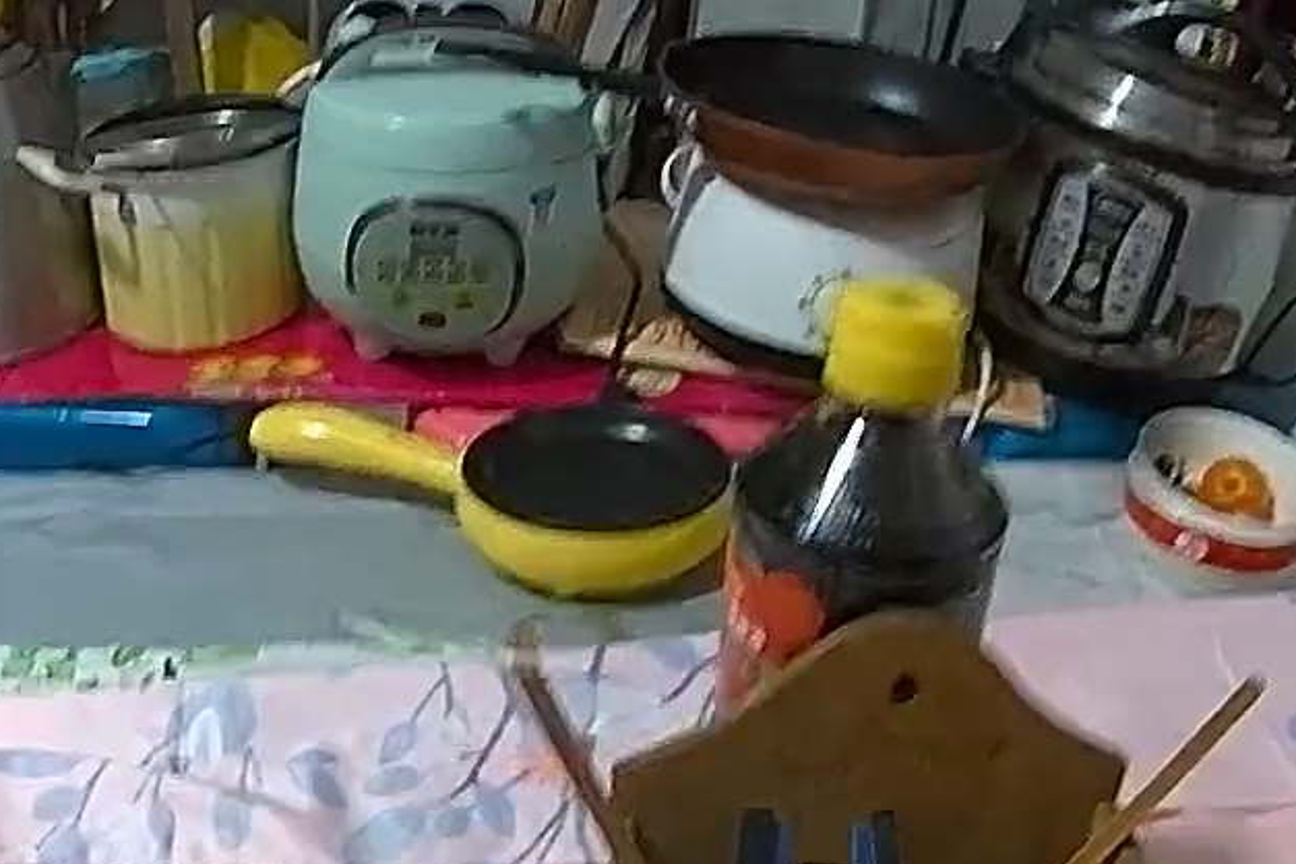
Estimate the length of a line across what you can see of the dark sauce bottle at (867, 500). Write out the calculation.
Actual size: about 7.3 cm
Opposite edges: (734, 489), (1006, 512)
Apparent size = sqrt((1006 - 734)^2 + (512 - 489)^2) = 273 px
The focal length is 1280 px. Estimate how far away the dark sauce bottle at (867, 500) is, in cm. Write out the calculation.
Distance from the camera = focal length * actual size / apparent size = 1280 * 7.3 / 273 = 34.2 cm
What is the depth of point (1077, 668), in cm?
62.2
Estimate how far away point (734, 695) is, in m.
0.35
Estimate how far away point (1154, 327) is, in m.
0.90
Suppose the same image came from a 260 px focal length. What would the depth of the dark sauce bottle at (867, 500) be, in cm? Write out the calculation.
Distance from the camera = focal length * actual size / apparent size = 260 * 7.3 / 273 = 7.0 cm
